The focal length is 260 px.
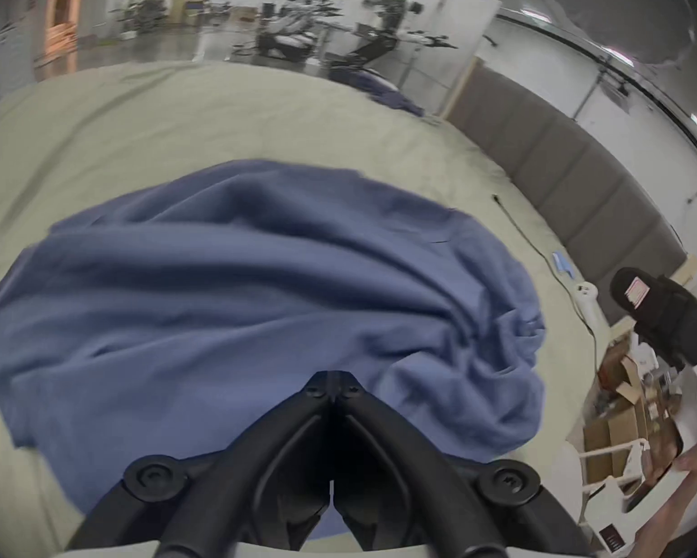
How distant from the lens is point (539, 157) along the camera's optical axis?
67.5 centimetres

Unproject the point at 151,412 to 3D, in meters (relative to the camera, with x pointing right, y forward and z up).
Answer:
(-0.112, 0.107, -0.080)

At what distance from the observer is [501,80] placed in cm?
71.2

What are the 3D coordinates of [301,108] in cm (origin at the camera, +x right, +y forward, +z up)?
(-9.5, 45.8, 35.9)

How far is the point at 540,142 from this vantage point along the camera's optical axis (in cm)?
65.7

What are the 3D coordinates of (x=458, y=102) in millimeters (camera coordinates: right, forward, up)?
(522, 931, 798)

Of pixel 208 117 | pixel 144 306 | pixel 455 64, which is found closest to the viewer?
pixel 144 306

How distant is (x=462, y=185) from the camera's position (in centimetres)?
51.2

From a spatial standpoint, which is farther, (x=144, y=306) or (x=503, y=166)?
(x=503, y=166)

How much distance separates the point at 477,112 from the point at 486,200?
654mm

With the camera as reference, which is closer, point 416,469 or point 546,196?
point 416,469

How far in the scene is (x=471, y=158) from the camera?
0.717 m

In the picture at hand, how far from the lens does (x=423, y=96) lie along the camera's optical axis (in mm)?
2442

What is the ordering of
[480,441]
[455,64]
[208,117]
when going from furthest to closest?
[455,64] > [208,117] > [480,441]

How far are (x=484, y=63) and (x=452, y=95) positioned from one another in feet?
0.773

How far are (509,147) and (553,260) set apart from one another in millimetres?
516

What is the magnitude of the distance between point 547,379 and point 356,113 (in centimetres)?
67.5

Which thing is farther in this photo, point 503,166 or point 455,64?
point 455,64

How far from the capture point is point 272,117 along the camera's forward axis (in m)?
0.384

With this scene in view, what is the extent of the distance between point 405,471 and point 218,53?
433.7cm

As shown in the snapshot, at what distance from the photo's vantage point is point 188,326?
148 mm

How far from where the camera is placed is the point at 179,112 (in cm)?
29.9

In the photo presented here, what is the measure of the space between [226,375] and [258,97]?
0.546 metres
